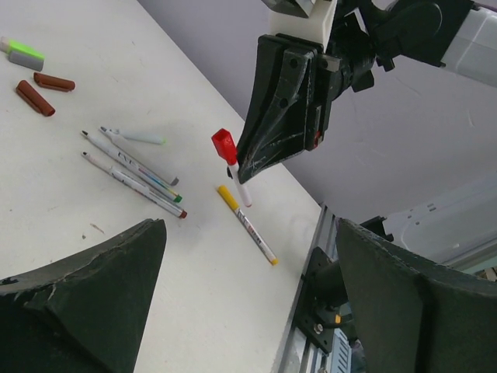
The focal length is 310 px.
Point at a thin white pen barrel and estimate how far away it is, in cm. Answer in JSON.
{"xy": [238, 213], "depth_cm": 45.6}
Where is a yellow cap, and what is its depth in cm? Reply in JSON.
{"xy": [223, 190], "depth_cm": 46.0}
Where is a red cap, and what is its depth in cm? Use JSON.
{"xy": [223, 140], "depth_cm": 24.3}
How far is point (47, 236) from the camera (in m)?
0.248
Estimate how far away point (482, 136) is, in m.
0.600
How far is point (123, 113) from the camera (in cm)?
41.4
